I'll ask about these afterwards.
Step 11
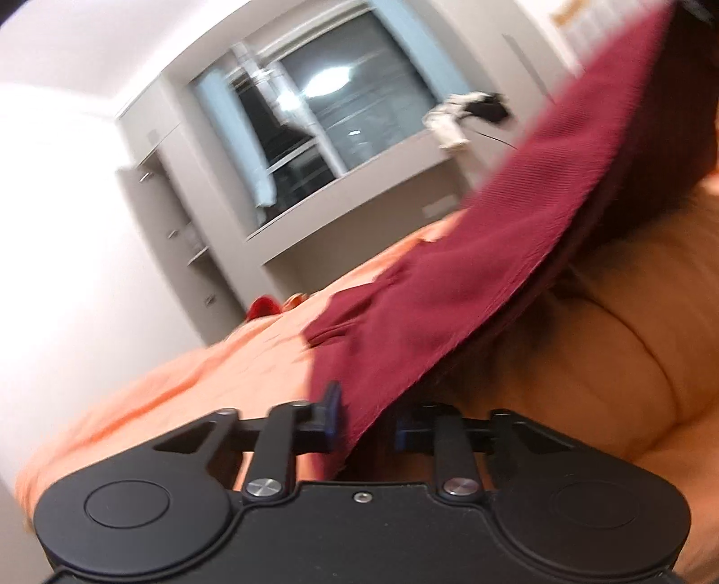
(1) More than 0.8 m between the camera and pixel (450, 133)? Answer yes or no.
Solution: Yes
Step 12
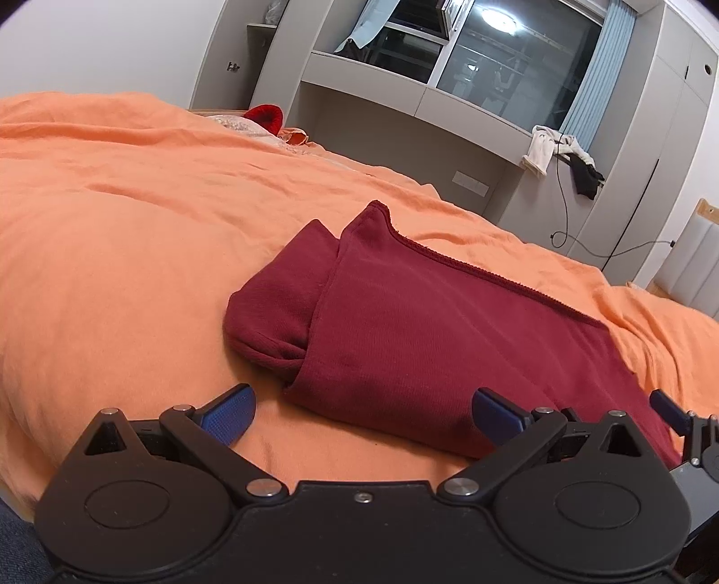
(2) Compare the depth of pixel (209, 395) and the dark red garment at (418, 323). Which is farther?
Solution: The dark red garment at (418, 323)
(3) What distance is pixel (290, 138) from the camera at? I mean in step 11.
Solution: 2.42 m
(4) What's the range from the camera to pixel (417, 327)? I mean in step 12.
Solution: 0.20 m
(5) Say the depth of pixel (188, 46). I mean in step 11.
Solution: 1.62 m
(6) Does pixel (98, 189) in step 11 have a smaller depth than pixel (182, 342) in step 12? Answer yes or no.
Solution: No
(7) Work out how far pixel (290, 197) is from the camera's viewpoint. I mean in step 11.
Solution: 2.64 m
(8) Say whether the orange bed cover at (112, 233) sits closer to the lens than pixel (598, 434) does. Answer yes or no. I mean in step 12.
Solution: No
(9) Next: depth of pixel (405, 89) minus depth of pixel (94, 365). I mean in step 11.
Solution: 1.12 m
